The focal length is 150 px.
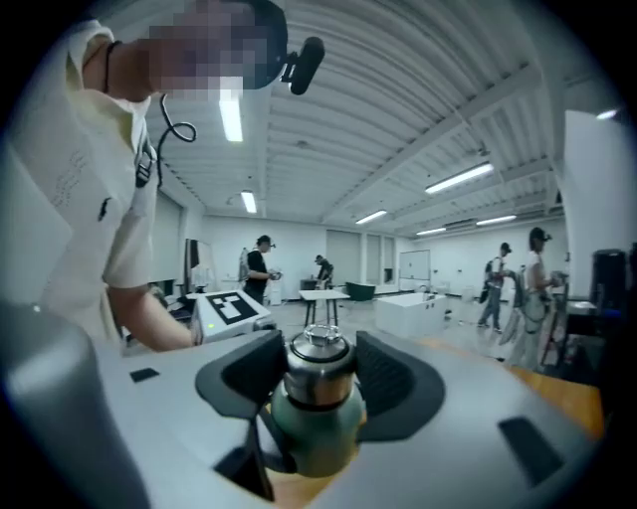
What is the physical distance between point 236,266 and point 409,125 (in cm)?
469.7

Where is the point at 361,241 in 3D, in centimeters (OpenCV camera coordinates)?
(144.0, -50.1, 510.1)

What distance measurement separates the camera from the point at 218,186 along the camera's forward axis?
9.048 ft

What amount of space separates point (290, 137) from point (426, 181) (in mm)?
2580

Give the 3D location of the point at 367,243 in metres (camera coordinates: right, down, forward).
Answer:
(1.679, -0.440, 5.177)

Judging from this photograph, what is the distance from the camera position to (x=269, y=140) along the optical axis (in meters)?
1.734

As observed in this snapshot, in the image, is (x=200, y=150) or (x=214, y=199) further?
(x=214, y=199)

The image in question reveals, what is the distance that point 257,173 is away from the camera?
248.6 centimetres

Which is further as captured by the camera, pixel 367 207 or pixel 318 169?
pixel 367 207

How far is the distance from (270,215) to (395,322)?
13.545 feet

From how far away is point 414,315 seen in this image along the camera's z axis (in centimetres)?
230.6

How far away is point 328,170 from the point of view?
244.9cm

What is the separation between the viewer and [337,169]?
241.8cm

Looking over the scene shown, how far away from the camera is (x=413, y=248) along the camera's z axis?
525.3cm

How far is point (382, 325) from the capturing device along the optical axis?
262.8cm

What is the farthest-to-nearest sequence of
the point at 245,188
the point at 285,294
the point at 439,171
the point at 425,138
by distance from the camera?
1. the point at 285,294
2. the point at 245,188
3. the point at 439,171
4. the point at 425,138

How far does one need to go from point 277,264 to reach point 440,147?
4.433 meters
